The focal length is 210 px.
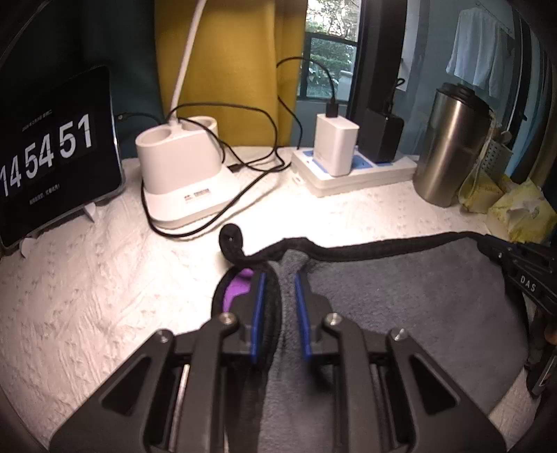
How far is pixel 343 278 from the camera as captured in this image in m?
0.147

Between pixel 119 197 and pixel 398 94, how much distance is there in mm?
2246

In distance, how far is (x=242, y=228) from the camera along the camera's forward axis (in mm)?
190

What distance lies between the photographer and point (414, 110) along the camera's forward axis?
1609 mm

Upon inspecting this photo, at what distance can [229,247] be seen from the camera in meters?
0.147

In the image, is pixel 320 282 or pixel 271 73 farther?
pixel 271 73

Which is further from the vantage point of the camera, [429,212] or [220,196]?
[429,212]

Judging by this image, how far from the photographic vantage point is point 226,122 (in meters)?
0.228

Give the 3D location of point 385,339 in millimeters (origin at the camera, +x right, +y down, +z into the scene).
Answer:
(43, 44, 67)

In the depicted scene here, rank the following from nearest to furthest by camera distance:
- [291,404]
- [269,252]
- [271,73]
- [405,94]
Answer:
[291,404] < [269,252] < [271,73] < [405,94]

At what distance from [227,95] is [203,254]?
169mm

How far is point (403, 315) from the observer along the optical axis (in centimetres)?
12.2

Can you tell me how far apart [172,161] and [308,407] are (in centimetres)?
22.3

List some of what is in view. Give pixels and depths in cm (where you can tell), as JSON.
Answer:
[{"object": "power strip", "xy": [351, 175], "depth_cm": 23.0}, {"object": "clock screen", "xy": [52, 152]}, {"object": "white desk", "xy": [86, 295]}]

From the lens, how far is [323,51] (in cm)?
136.9

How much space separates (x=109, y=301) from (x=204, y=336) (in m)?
0.123

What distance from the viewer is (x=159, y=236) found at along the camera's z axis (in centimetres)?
17.5

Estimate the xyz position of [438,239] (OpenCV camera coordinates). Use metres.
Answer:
(0.178, 0.015, 0.186)
